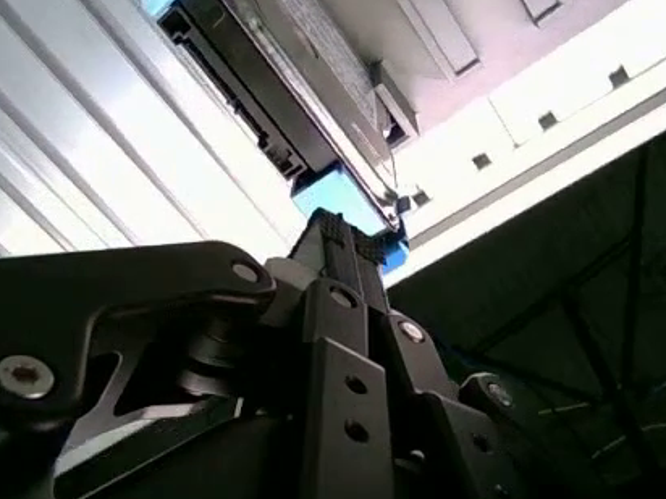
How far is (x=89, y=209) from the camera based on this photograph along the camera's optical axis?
387 mm

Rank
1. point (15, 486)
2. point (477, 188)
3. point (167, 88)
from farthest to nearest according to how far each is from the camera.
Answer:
1. point (477, 188)
2. point (167, 88)
3. point (15, 486)

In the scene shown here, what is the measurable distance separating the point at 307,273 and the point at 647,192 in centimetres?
125.5

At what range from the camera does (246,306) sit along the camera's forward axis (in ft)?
0.35

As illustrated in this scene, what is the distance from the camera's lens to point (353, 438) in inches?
3.35

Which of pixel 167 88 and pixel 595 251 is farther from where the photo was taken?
pixel 595 251

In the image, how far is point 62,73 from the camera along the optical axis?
34.9cm

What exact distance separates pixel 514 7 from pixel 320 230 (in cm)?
21.6

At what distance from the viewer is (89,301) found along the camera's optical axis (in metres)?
0.09

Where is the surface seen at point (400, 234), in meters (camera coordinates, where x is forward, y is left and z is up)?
(0.216, -0.022, 0.005)

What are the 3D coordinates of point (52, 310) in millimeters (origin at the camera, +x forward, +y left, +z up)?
(80, 36, -8)

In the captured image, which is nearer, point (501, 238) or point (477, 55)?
point (477, 55)

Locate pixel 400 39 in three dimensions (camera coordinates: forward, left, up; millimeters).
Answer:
(328, -33, 104)

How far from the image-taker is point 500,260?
4.265ft

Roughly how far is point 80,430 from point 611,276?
1.37 m

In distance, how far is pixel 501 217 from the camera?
0.38m

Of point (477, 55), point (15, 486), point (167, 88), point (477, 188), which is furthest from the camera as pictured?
point (477, 188)

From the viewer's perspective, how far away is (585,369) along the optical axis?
55.17 inches

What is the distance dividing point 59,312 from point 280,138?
0.13m

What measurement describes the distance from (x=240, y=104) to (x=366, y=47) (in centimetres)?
15.0

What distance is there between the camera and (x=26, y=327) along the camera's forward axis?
75mm

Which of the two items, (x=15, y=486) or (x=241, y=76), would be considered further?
(x=241, y=76)

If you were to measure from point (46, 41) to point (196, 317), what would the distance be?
0.30 m
